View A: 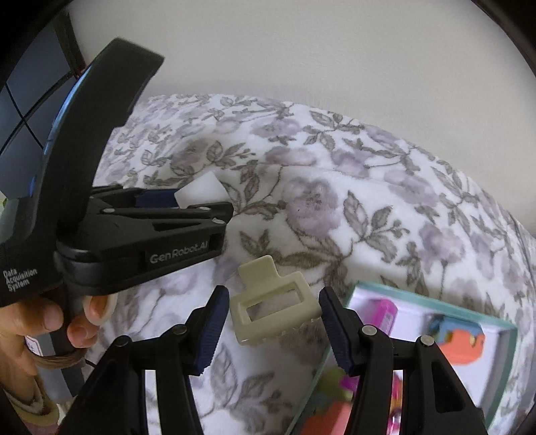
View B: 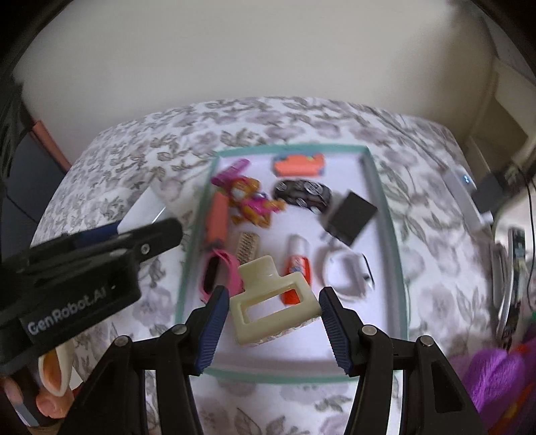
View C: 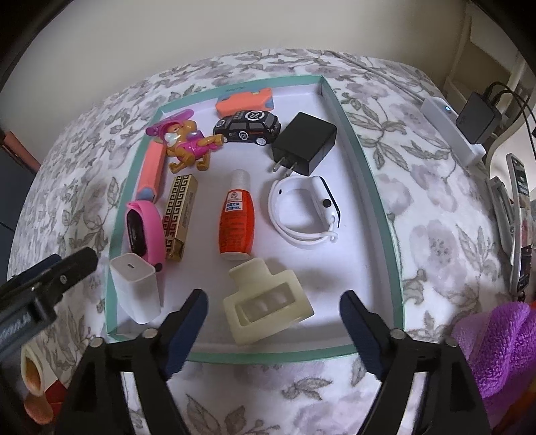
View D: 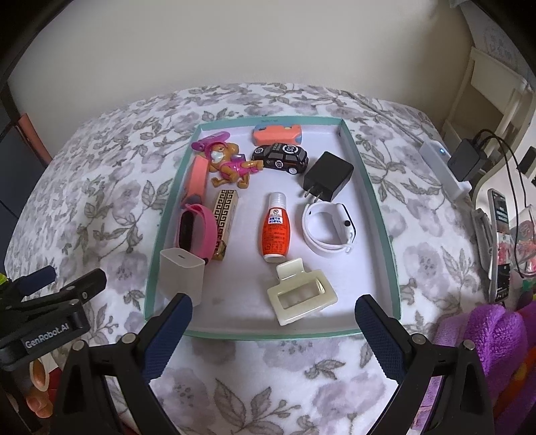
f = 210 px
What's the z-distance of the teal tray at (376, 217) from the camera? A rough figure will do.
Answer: 198mm
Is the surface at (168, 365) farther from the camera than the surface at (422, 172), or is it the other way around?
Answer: The surface at (422, 172)
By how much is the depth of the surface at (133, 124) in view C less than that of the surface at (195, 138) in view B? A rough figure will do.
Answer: 109mm
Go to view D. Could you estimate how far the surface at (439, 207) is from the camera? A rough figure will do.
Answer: 227mm
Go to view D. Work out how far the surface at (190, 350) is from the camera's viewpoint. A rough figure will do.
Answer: 165mm
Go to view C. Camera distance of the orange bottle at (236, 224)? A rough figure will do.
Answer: 148mm
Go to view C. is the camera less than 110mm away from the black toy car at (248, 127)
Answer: No
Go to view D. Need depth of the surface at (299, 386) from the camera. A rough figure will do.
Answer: 147mm
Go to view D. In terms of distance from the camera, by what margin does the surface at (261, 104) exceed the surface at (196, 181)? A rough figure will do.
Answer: 137mm
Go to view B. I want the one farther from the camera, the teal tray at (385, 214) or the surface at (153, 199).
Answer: The teal tray at (385, 214)
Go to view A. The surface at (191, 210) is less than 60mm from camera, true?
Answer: No
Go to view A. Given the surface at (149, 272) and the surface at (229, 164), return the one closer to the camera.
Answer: The surface at (149, 272)
